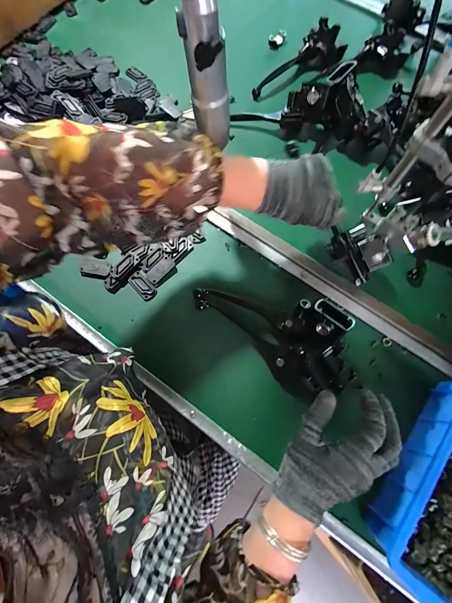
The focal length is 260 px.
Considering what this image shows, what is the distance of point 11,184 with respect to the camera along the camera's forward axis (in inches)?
7.14

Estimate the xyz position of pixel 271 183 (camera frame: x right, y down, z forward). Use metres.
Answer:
(0.053, -0.140, 0.306)

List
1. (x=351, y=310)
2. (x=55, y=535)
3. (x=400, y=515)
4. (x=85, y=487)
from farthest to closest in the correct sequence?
(x=351, y=310)
(x=400, y=515)
(x=85, y=487)
(x=55, y=535)

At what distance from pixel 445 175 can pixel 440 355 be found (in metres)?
0.304

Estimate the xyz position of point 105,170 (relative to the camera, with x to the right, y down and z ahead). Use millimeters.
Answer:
(-105, -115, 226)

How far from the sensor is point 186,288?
0.409 m

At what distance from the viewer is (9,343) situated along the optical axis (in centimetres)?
21.2

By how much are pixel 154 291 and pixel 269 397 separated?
0.230 metres

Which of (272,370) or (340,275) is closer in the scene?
(272,370)

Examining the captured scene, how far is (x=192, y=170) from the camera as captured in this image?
0.262 metres

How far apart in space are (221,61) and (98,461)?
36.0cm

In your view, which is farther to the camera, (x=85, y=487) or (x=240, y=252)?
(x=240, y=252)

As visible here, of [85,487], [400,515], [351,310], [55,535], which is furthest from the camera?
[351,310]

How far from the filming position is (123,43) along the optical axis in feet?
1.834

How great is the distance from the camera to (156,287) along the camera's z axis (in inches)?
16.02

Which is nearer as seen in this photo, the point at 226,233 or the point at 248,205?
the point at 248,205

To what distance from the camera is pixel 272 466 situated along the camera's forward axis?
1.114ft

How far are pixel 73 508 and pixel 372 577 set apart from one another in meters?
0.932

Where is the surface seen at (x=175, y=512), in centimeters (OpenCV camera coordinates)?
(-4.4, 18.3, 22.5)

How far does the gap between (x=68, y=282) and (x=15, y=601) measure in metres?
0.355

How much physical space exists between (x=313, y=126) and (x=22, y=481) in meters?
0.630

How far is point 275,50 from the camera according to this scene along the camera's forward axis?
54.6 cm

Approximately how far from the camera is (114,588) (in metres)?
0.162
